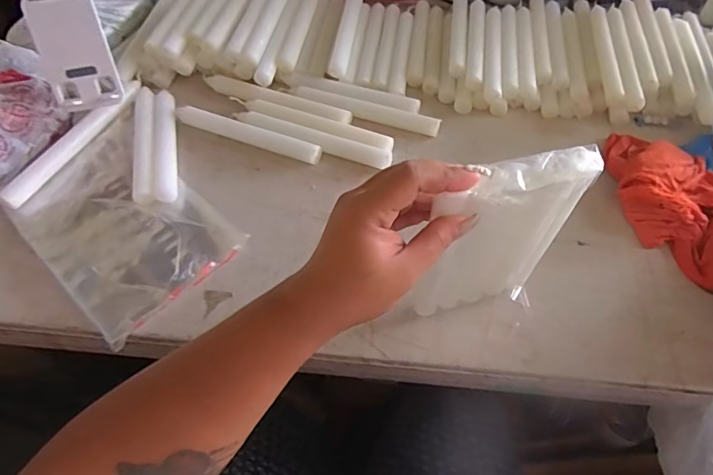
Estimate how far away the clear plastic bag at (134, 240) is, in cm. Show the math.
Opposite edges: (71, 159), (182, 292)
Actual span ≈ 18.0 cm
Apparent span = √((182 − 71)² + (292 − 159)²) = 173 px
Focal length ≈ 480 px
Distance from the camera = focal length × actual span ÷ apparent span = 480 × 18.0 ÷ 173 = 49.9 cm
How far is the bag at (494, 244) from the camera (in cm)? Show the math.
Opposite edges: (400, 306), (596, 145)
Actual span ≈ 20.4 cm
Apparent span = √((596 − 400)² + (306 − 145)²) = 254 px
Distance from the camera = focal length × actual span ÷ apparent span = 480 × 20.4 ÷ 254 = 38.6 cm
